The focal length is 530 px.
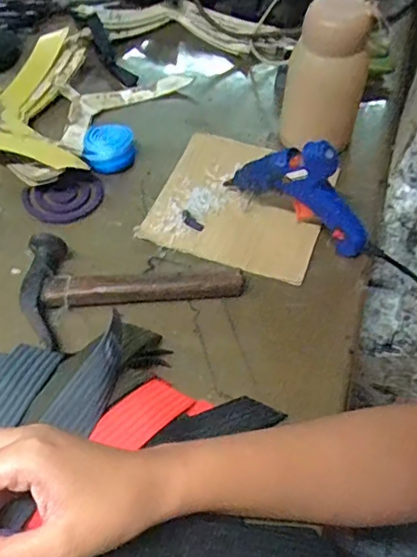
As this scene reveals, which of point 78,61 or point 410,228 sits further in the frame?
point 78,61

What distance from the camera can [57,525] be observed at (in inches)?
9.74

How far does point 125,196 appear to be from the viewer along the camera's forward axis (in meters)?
0.534

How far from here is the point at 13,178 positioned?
0.543 m

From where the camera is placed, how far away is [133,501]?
265 millimetres

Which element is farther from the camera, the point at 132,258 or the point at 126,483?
the point at 132,258

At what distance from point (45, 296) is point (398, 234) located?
0.350m

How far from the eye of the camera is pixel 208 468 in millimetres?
295

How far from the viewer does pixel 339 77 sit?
0.517m

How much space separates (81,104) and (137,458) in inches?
18.28

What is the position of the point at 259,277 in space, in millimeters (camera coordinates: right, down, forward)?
(45, 0, 475)

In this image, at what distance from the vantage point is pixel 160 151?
588 millimetres

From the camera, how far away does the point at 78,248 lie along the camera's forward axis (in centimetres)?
48.9

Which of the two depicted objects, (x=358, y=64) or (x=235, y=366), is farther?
(x=358, y=64)

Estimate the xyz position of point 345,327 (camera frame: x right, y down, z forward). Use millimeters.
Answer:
(112, 41, 443)

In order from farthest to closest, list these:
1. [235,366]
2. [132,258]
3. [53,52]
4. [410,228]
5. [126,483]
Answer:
1. [53,52]
2. [410,228]
3. [132,258]
4. [235,366]
5. [126,483]

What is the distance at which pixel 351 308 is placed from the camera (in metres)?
0.455

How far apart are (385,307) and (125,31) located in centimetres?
47.3

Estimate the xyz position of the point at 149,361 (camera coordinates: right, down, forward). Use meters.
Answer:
(-0.046, 0.064, 0.405)

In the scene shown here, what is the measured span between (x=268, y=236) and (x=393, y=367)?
248mm

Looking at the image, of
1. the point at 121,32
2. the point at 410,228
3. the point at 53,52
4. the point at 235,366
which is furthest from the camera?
the point at 121,32

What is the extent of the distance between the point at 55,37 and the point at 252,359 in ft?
1.502

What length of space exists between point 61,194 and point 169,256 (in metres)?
0.134
